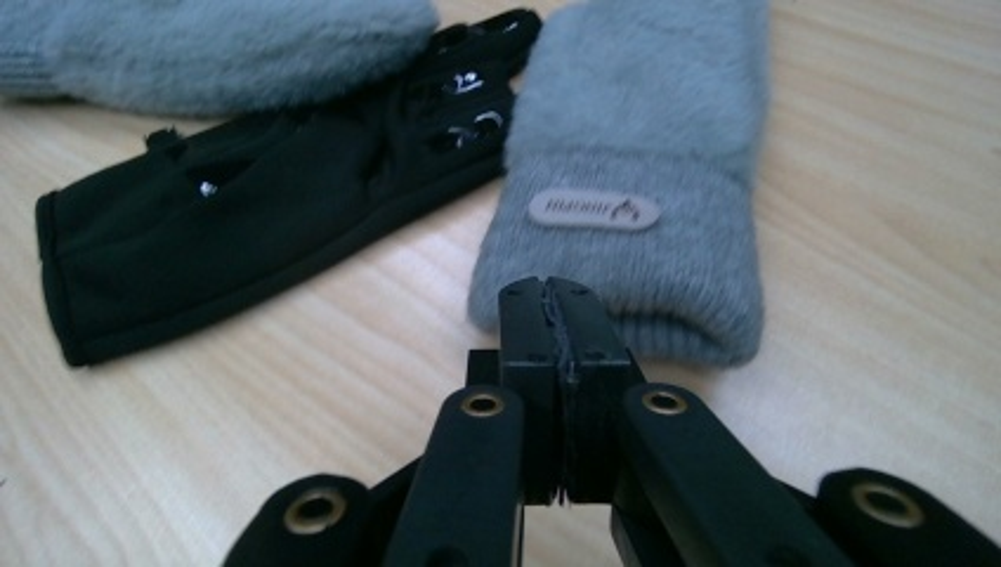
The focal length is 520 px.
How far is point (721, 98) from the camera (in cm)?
17.8
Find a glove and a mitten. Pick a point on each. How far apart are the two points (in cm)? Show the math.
Glove: pixel (204, 225), depth ≈ 18.3 cm
Mitten: pixel (624, 218), depth ≈ 14.8 cm
Gap across the image ≈ 14.2 cm
Depth gap = 18.3 - 14.8 = 3.5 cm
Total distance = √(gap across the image² + depth gap²) = √(14.2² + 3.5²) = 14.6 cm
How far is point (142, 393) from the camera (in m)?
0.164
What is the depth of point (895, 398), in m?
0.151
